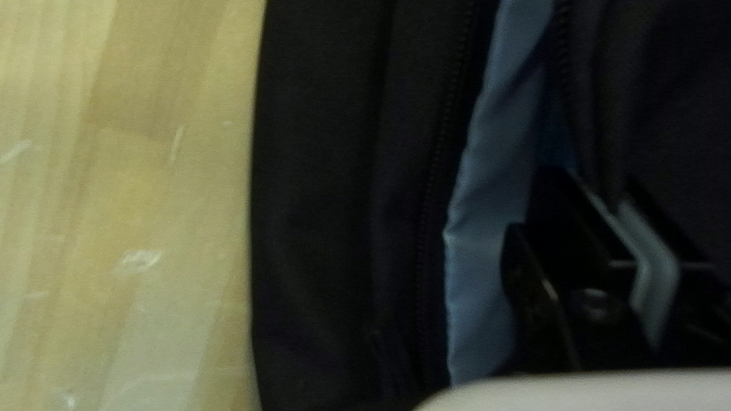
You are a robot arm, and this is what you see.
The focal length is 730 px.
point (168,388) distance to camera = 22 cm
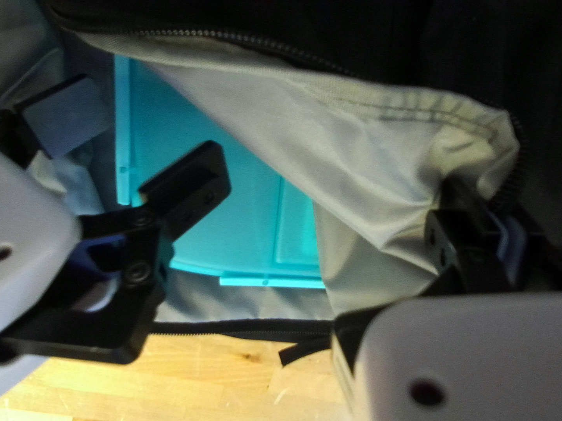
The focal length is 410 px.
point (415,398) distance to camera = 6 cm
